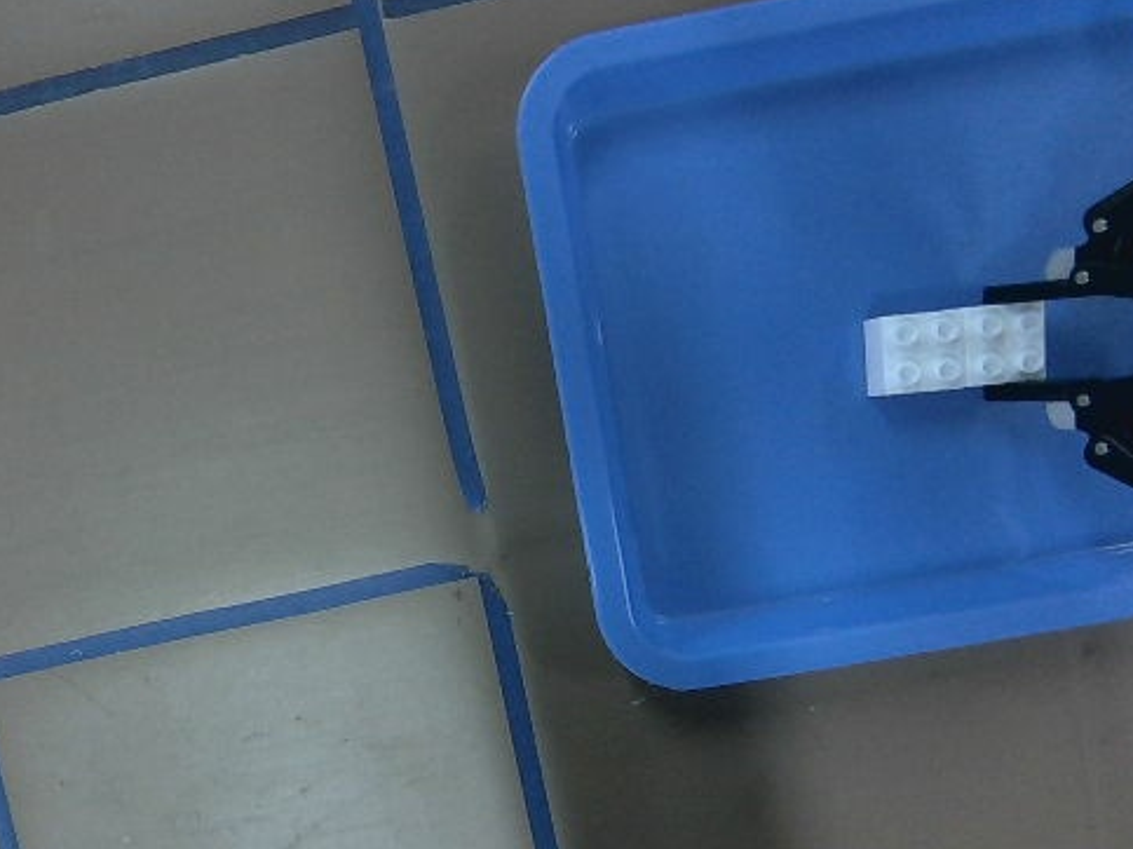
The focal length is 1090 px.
Could you tell me the width of the white block?
31 mm
Compute the real length of the white block.
69 mm
how far away is the white block at pixel (x=967, y=348) from the large shallow blue plastic tray at pixel (x=763, y=174)
109 mm
Compute the depth of the large shallow blue plastic tray in camera coordinates.
456 mm
